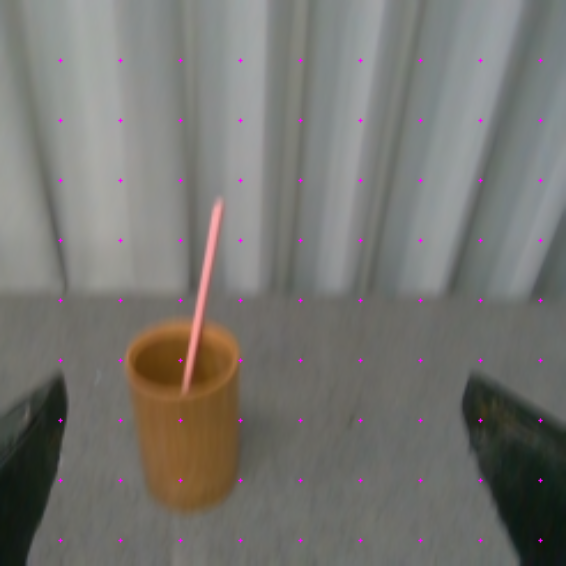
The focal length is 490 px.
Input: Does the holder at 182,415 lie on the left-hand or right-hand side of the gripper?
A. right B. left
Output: B
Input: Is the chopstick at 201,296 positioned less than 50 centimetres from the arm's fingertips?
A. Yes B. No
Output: A
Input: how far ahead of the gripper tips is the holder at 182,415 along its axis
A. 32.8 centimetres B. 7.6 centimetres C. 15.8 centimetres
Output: C
